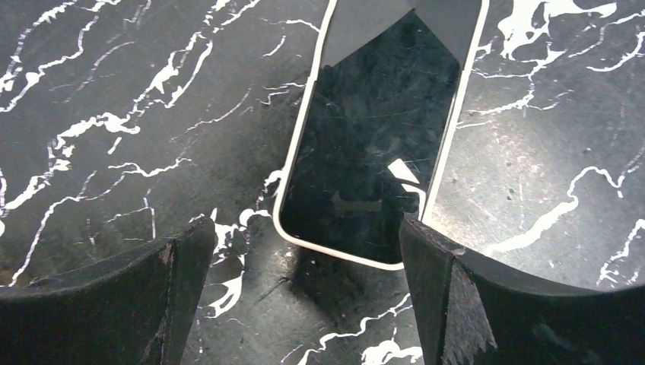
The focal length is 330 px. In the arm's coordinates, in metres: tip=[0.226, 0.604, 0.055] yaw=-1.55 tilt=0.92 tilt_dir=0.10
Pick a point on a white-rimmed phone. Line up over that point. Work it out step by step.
White-rimmed phone: pixel (386, 87)
Spot straight below the gripper: (311, 221)
Error right in the picture ~ 0.038 m
Error up in the picture ~ 0.067 m
Picture right, in the arm's axes = (cos(yaw), sin(yaw)) = (cos(-1.55), sin(-1.55)) = (0.021, -1.000)
Picture up, in the arm's axes = (-sin(yaw), cos(yaw)) = (1.000, 0.021)
Move = error right * picture right + error up * picture up = 0.038 * (0.021, -1.000) + 0.067 * (1.000, 0.021) = (0.068, -0.037) m
New position = tip + move = (0.226, 0.604) + (0.068, -0.037) = (0.294, 0.567) m
Length of the move = sqrt(0.068**2 + (-0.037)**2) = 0.077 m
Lined up before the move (within 0.02 m)? 0.077 >= 0.02, so no
